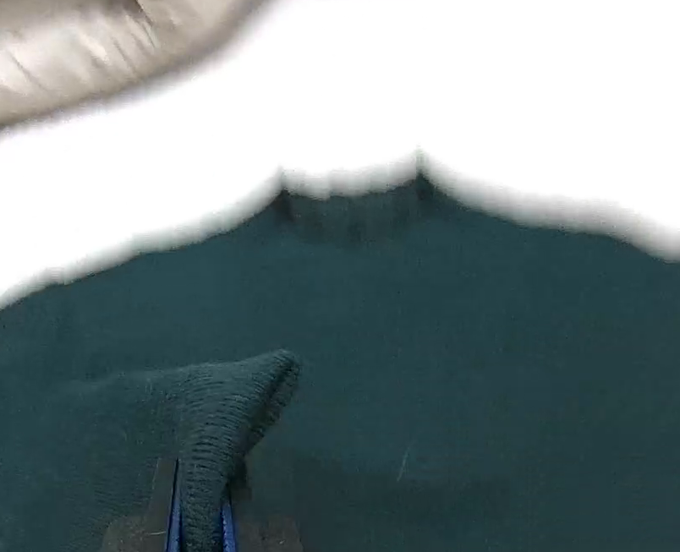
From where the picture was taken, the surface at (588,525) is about 6 in away.
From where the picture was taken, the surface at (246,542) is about 3 in away.
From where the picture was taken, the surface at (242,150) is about 16 in away.
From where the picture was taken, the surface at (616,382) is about 8 in away.
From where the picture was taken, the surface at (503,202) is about 12 in away.
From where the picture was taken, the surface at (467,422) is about 8 in away.
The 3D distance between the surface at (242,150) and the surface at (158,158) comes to 3 in.
